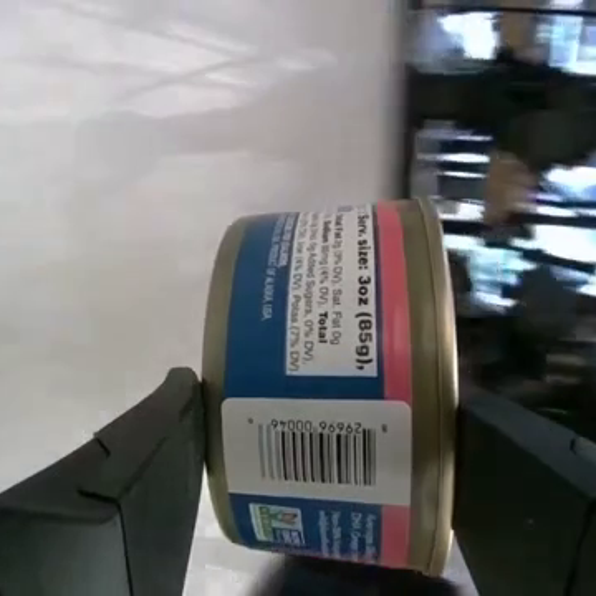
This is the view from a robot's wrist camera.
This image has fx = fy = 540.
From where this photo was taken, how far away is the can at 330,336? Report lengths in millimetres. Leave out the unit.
90
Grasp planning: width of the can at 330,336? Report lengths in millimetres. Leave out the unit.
42
